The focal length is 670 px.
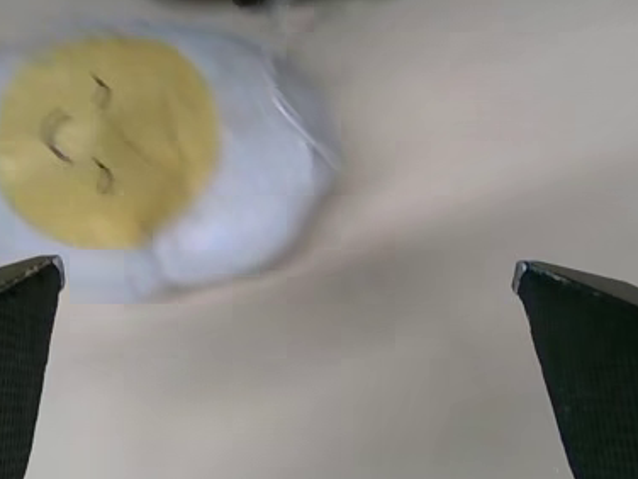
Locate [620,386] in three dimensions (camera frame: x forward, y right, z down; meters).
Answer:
(0.084, 0.035, 0.017)

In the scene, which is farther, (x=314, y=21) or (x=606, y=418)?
(x=314, y=21)

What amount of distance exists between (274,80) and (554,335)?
0.290 feet

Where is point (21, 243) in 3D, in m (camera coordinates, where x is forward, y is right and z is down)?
(0.145, -0.068, 0.001)

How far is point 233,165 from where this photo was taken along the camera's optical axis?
14.9 centimetres

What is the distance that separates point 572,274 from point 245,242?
0.250ft

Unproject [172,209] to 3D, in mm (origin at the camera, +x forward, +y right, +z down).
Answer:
(145, -33, -6)

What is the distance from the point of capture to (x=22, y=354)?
8.3cm

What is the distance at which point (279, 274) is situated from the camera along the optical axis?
16.9cm

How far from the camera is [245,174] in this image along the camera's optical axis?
150mm

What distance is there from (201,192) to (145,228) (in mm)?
15

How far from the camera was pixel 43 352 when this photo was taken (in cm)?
9.3

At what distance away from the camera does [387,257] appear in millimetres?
172

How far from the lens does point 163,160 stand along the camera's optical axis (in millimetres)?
143

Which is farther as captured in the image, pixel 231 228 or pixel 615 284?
pixel 231 228

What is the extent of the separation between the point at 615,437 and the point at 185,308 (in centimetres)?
10.6

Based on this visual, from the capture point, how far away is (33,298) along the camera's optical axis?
0.287ft

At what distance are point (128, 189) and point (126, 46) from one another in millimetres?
32

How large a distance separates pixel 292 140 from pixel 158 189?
3.3 cm

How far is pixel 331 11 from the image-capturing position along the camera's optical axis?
17.9cm
